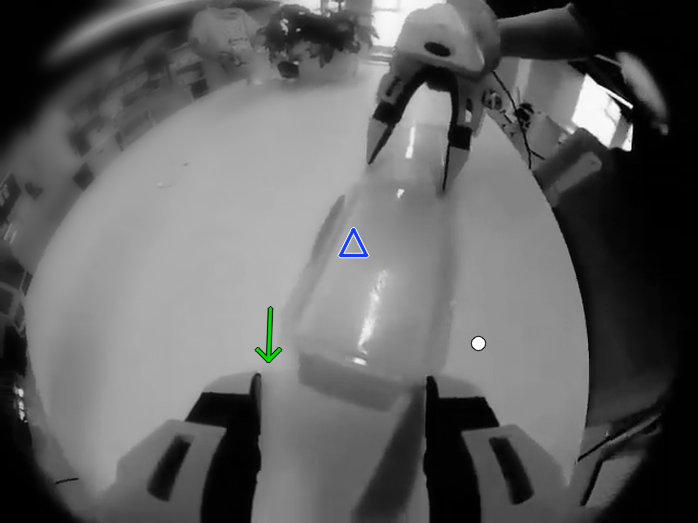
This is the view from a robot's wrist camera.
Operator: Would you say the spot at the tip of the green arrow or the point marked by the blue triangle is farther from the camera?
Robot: the point marked by the blue triangle
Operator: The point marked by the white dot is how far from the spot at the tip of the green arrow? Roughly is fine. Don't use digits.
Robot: fifteen centimetres
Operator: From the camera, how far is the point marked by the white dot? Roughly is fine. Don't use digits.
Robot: fifteen centimetres
